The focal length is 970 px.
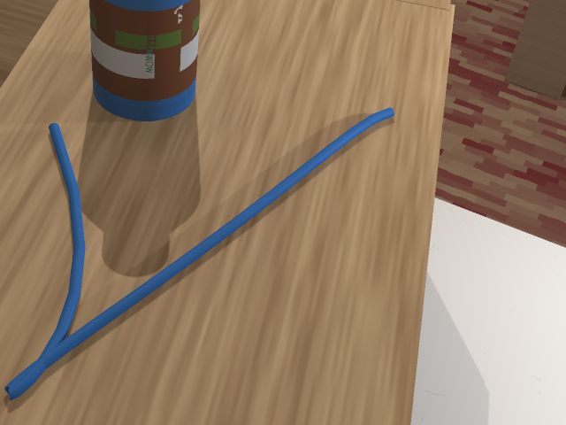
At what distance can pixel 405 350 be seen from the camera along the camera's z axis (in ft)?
1.523

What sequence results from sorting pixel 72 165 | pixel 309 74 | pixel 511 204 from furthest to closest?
pixel 511 204
pixel 309 74
pixel 72 165

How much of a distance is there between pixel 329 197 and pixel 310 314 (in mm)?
84

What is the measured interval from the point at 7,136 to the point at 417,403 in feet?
1.148

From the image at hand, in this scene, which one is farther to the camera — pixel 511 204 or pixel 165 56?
pixel 511 204

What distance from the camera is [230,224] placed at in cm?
50.3

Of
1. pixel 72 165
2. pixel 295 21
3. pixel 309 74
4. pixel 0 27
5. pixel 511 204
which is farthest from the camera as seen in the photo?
pixel 511 204

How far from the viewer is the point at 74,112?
0.563 m

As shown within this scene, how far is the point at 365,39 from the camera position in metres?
0.647

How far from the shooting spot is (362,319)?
1.559ft

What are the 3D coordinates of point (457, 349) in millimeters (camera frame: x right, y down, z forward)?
(134, 105, 744)

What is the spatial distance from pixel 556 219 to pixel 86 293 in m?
1.457

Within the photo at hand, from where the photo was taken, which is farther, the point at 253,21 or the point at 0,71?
the point at 0,71

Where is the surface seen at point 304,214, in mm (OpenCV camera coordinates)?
(12, 1, 523)

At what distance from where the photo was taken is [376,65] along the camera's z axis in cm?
62.7

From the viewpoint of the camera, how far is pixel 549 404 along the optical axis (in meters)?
0.716

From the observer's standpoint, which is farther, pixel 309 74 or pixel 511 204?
pixel 511 204

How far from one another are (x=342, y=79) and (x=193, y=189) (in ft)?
0.462

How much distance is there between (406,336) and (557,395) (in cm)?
30.0

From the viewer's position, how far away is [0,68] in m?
0.823

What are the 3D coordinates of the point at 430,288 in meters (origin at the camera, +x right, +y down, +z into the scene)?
(0.119, 0.061, 0.785)

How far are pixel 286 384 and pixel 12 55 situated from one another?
47.9cm

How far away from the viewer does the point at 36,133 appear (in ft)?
1.793
